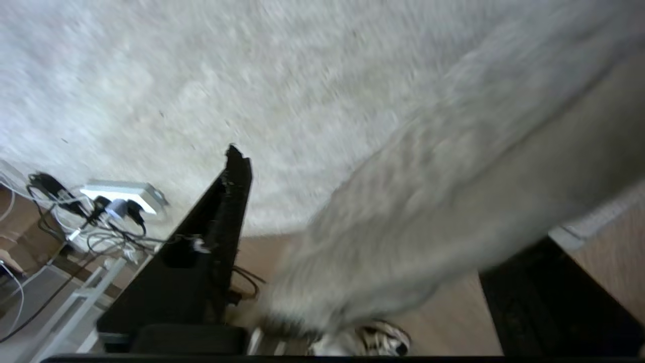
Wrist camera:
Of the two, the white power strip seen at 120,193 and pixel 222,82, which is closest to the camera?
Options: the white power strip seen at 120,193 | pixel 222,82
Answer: pixel 222,82
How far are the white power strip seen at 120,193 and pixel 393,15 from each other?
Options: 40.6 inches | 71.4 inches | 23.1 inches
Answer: 23.1 inches
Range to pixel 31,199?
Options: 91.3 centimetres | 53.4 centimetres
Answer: 91.3 centimetres
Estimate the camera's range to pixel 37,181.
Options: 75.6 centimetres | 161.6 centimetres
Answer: 75.6 centimetres
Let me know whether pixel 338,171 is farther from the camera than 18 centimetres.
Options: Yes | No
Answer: Yes
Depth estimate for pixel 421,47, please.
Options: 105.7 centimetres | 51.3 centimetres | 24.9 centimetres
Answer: 24.9 centimetres
